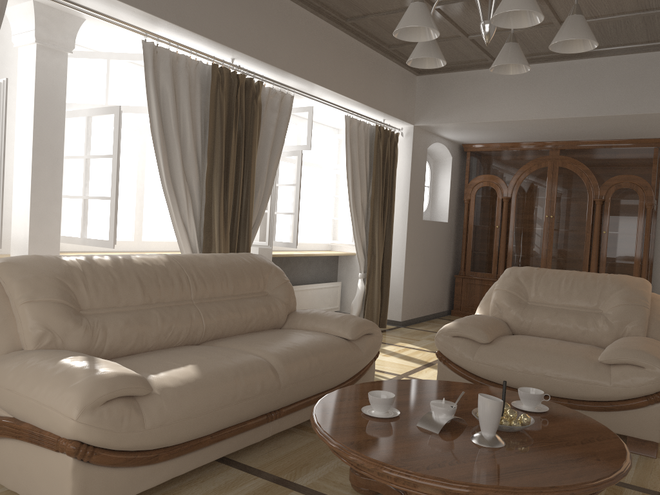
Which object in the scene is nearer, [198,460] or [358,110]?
[198,460]

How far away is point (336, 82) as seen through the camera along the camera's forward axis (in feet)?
16.8

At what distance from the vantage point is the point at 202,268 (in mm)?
3187

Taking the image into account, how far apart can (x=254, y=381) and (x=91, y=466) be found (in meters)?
0.79

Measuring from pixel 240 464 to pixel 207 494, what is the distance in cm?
31

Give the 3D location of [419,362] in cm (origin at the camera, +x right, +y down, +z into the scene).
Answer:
(76, 97, 483)

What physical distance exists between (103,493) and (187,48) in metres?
2.83

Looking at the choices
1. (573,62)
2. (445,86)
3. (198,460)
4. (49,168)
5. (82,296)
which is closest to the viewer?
(198,460)

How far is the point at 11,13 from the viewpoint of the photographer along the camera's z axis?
3432mm

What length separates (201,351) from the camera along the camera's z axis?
8.86 feet

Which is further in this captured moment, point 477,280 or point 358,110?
point 477,280

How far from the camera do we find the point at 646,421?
300 cm

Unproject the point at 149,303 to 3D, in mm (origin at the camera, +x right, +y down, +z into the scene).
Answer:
(-883, 273, 2802)

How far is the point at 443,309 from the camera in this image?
7.61 m

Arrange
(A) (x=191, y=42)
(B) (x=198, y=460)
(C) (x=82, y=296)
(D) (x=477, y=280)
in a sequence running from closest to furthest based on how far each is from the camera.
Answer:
(B) (x=198, y=460)
(C) (x=82, y=296)
(A) (x=191, y=42)
(D) (x=477, y=280)

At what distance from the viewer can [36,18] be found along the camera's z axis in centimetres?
334

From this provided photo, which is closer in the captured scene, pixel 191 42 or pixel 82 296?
pixel 82 296

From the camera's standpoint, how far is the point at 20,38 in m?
3.43

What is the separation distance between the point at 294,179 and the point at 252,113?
2029mm

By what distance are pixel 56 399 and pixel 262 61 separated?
3055 mm

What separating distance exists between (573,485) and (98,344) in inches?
75.1

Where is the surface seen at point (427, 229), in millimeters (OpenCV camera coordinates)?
(1196, -225, 7000)

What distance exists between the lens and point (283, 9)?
4419 millimetres
